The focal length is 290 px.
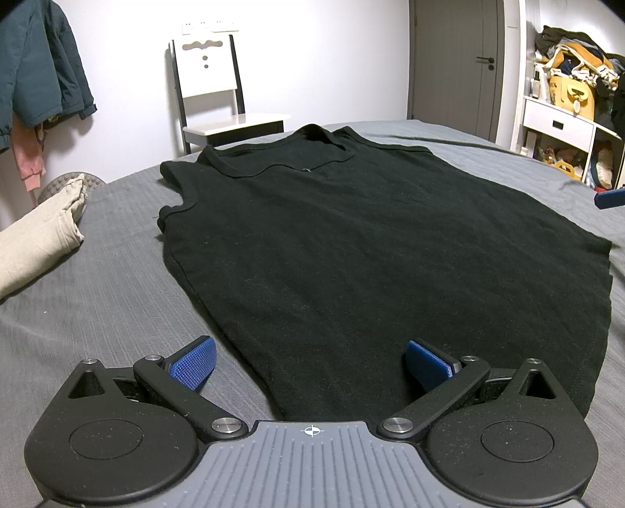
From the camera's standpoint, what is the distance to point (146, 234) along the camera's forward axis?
9.95 inches

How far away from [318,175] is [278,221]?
0.367 ft

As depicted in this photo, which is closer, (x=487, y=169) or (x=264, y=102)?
(x=487, y=169)

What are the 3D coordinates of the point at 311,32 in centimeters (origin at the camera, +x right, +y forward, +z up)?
(-0.4, 139.1, 150.2)

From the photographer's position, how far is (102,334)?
0.513 ft

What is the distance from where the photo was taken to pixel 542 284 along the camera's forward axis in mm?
170

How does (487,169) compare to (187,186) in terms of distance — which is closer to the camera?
(187,186)

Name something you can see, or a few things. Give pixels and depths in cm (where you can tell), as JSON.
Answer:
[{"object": "folded beige garment", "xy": [39, 238]}, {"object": "grey door", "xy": [457, 59], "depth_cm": 164.0}, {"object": "grey bedspread", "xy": [117, 281], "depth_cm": 19.8}, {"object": "white chair", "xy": [219, 98], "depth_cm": 129.9}]

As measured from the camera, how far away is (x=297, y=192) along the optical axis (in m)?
0.290

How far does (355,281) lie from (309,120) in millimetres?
1853

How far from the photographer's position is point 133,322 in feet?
0.545

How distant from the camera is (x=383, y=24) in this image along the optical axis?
161.5 cm

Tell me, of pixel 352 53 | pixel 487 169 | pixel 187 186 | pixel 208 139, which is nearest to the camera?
pixel 187 186

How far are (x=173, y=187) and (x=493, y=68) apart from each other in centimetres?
236.0

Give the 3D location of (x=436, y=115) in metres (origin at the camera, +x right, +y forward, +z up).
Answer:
(1.054, 2.045, 1.297)

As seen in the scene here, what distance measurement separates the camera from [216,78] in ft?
3.925

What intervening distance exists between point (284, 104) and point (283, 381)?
181.0cm

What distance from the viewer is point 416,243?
21.4 centimetres
